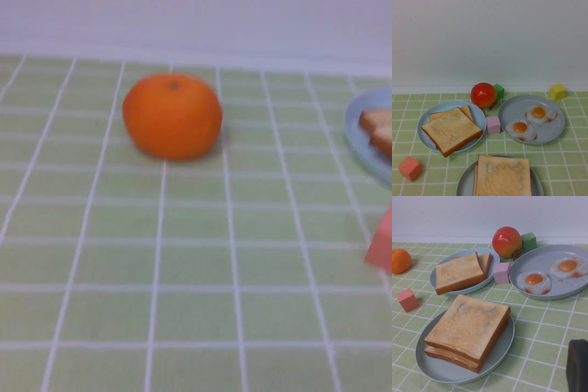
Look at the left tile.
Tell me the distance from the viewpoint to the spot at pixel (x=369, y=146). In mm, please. about 394 mm
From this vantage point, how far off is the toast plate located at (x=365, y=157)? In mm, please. about 380 mm
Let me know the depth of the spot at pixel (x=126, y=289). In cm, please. about 28.4 cm
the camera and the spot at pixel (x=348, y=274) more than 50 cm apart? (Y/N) N
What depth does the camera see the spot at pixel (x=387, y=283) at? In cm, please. about 29.4 cm
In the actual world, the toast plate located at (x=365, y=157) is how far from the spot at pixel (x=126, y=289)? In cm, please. about 21.5 cm
